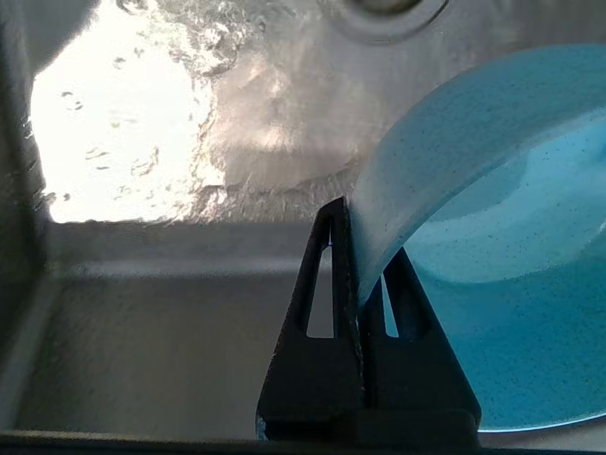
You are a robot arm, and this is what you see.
Depth to the bowl near (546, 253), please. (in inches)
Answer:
6.5 inches
Depth to the point at (234, 57), please. (in inches)
Answer:
11.5 inches
Depth to the point at (56, 329), please. (in inches)
Answer:
11.8 inches
